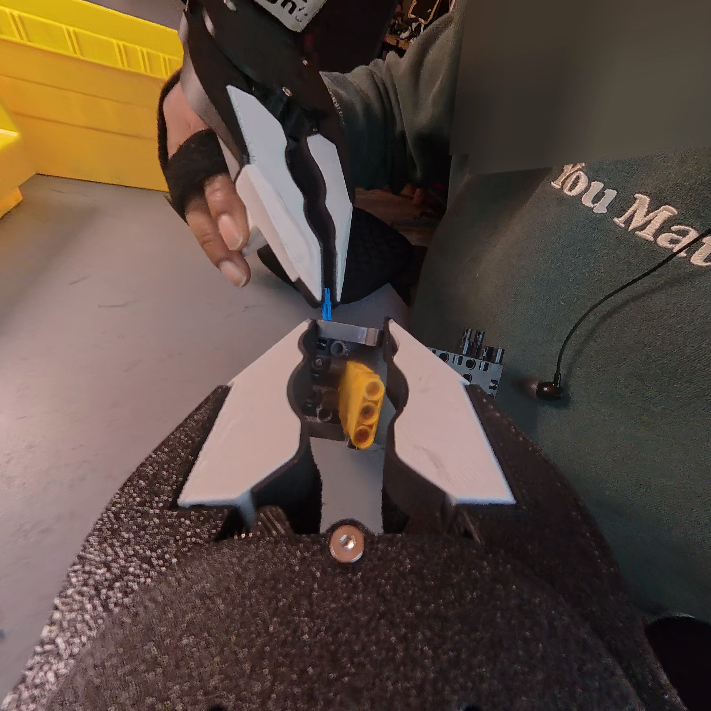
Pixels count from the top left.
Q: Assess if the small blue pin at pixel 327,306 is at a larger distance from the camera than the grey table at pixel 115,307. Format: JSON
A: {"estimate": false}
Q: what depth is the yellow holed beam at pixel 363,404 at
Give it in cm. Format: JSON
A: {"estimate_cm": 11.4}
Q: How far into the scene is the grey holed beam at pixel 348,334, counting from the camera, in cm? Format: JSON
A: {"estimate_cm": 14.2}
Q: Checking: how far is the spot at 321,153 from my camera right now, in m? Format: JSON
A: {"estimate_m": 0.162}
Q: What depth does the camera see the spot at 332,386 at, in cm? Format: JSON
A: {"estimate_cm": 13.9}
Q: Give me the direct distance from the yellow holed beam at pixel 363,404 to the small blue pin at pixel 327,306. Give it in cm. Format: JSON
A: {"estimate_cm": 5.5}
